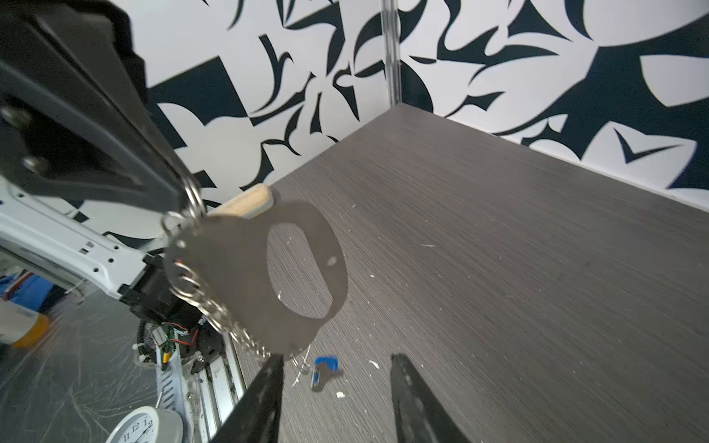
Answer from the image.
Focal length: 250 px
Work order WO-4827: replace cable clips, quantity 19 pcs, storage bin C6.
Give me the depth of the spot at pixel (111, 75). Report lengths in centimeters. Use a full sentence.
Along the camera's viewing axis, the spot at pixel (111, 75) is 10 centimeters out.
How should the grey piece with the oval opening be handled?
Hold it gently by its solid part and avoid snagging the loops along its edge.
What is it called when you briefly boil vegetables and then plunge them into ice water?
Blanching
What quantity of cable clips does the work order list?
19 pcs
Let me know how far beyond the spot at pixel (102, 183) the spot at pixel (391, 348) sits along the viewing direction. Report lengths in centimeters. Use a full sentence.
The spot at pixel (391, 348) is farther from the camera than the spot at pixel (102, 183) by 25 centimeters.
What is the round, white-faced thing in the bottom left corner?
It looks like a dial gauge.
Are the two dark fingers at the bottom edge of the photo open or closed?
Open
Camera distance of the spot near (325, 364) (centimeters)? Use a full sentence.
The distance from the camera to the spot near (325, 364) is 37 centimeters.
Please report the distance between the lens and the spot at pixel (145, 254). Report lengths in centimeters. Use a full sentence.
The distance between the lens and the spot at pixel (145, 254) is 38 centimeters.
